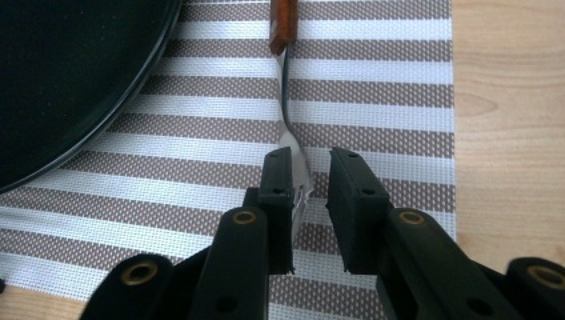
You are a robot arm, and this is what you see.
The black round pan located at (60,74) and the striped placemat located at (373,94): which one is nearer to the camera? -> striped placemat
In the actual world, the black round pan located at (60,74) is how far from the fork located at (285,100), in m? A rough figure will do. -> 0.13
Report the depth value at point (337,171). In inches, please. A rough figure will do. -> 4
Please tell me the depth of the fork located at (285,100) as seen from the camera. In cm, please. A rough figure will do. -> 14
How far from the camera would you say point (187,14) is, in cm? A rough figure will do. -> 16
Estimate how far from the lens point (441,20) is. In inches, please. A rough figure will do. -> 5
